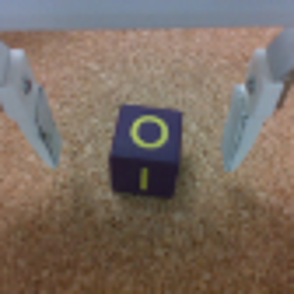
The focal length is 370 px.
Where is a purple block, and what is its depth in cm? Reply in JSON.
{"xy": [148, 155], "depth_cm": 17.6}
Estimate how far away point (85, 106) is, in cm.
24.0
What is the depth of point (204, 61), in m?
0.274
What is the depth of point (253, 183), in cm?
21.0
